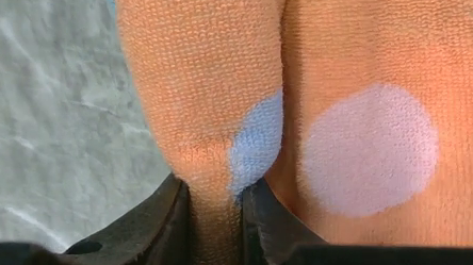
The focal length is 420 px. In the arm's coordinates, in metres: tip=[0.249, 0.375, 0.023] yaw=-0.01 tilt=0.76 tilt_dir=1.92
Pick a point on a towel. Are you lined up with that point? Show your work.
Towel: pixel (416, 58)
Spot straight below the gripper: (225, 167)
Error right in the image ≈ 0.062 m
Error up in the image ≈ 0.041 m
Image right, in the arm's axes = (cos(yaw), sin(yaw)) = (cos(-0.01), sin(-0.01)) = (1.000, -0.010)
Image up, in the arm's axes = (-sin(yaw), cos(yaw)) = (0.010, 1.000)
Move = error right × image right + error up × image up = 0.062 × (1.000, -0.010) + 0.041 × (0.010, 1.000) = (0.062, 0.040) m
Target = tip + move = (0.249, 0.375) + (0.062, 0.040) = (0.311, 0.415) m
Length of the move = √(0.062² + 0.040²) = 0.074 m
Lined up (within 0.02 m)? 0.074 ≥ 0.02, so no
